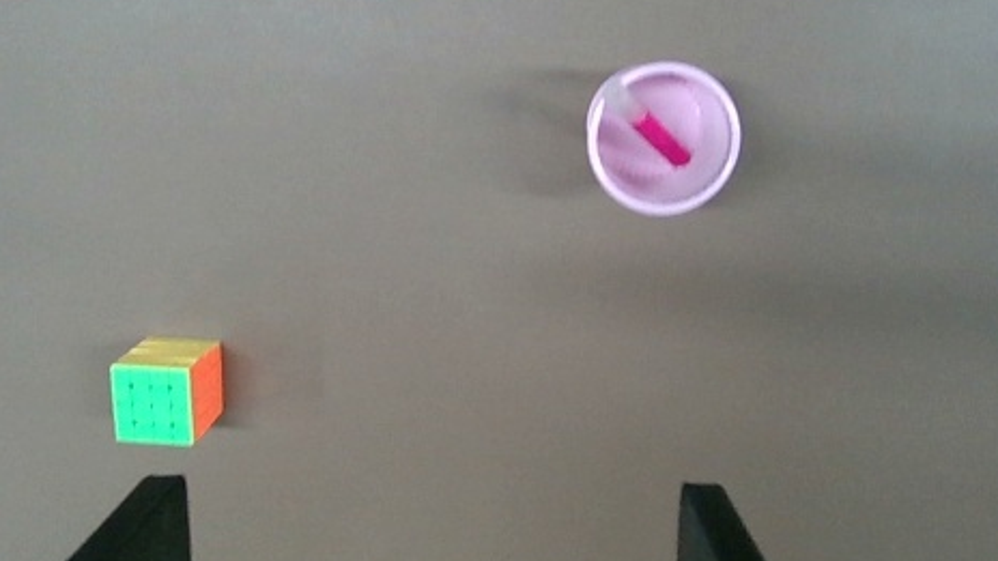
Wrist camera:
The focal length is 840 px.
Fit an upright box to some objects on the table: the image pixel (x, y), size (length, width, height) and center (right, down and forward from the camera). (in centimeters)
1. colorful puzzle cube: [164, 390], [6.8, 6.7, 5.6], [-24.3, 7.9, 62.9] cm

